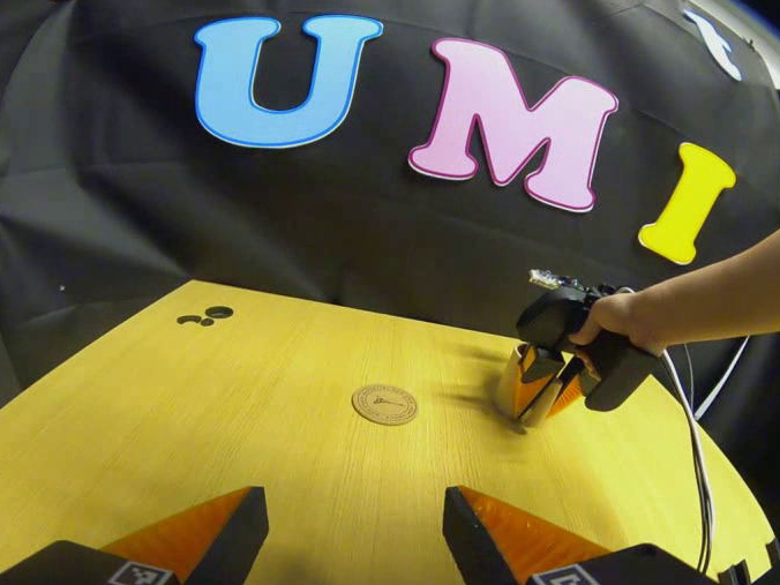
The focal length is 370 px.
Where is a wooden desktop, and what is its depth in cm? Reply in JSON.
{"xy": [142, 426], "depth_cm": 34.0}
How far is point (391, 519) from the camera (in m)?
0.299
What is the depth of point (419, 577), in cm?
23.8
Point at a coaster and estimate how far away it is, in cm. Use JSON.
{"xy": [384, 405], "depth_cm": 47.4}
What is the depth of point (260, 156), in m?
0.546
